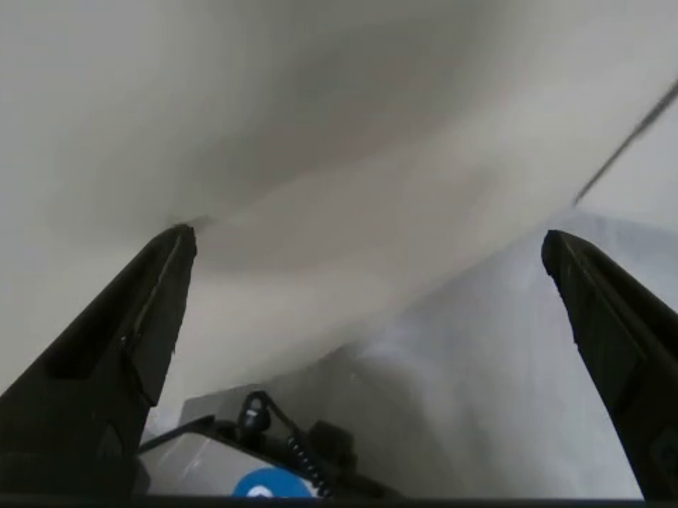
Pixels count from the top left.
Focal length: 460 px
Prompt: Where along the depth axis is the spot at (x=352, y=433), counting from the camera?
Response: 69.9 cm.

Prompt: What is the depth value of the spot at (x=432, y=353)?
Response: 68.2 cm.

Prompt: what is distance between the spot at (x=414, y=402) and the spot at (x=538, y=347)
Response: 19.5 cm.

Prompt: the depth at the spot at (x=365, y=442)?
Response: 69.2 cm.

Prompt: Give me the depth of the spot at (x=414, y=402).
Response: 67.8 cm.

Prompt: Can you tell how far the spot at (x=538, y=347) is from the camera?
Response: 64.9 cm.

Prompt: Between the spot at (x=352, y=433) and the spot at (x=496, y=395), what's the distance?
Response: 22.1 cm.

